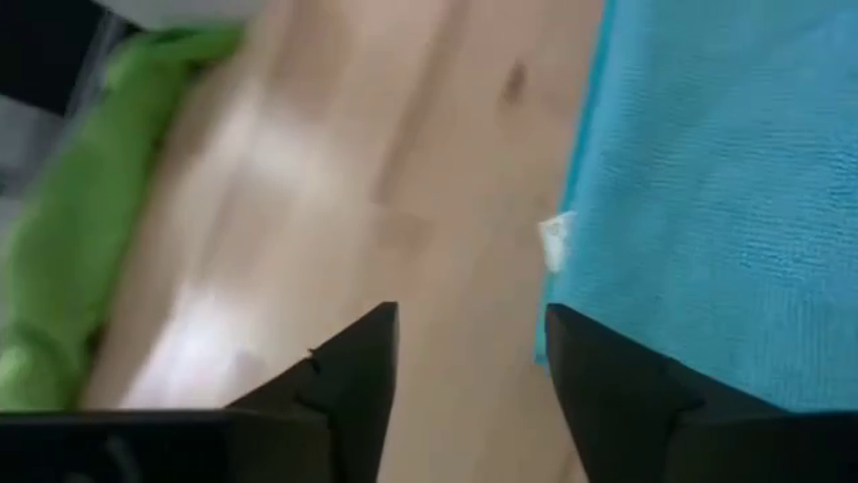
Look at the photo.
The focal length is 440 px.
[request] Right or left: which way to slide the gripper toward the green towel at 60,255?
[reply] Left
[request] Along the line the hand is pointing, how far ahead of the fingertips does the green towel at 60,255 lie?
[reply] 5.6 inches
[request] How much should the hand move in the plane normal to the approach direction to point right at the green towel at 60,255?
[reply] Left by 9.2 inches and down by 1.5 inches
